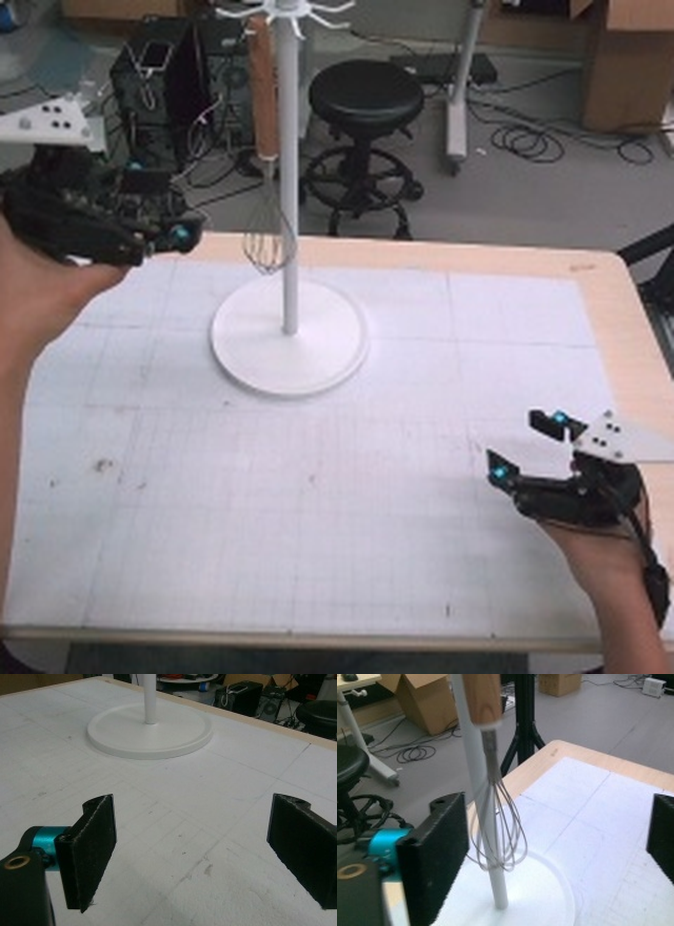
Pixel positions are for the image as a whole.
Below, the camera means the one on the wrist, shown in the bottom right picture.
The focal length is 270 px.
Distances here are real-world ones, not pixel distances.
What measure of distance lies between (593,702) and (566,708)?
34.8cm

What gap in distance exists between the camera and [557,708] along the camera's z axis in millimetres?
2626

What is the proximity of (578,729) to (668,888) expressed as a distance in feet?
6.670

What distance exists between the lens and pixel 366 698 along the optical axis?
2.400 m

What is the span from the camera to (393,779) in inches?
67.41

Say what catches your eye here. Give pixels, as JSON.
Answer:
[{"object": "whisk", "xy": [501, 827]}]

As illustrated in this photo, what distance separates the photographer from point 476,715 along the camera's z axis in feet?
0.582

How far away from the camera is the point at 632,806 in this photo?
1.771 feet

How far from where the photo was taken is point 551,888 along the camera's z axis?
39.9cm

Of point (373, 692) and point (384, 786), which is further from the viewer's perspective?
point (373, 692)

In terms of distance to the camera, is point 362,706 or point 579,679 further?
point 579,679

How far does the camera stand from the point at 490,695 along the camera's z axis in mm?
171

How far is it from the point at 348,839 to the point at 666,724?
8.120ft

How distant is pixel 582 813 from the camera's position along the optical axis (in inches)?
20.99

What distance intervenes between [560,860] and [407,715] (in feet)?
7.569

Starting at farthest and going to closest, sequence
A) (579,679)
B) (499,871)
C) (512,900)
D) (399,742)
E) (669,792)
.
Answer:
(579,679) > (399,742) > (669,792) > (512,900) > (499,871)

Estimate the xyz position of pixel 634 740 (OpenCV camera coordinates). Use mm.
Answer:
(1034, -478, 2057)

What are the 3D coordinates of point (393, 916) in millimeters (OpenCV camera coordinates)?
(-155, 164, 395)
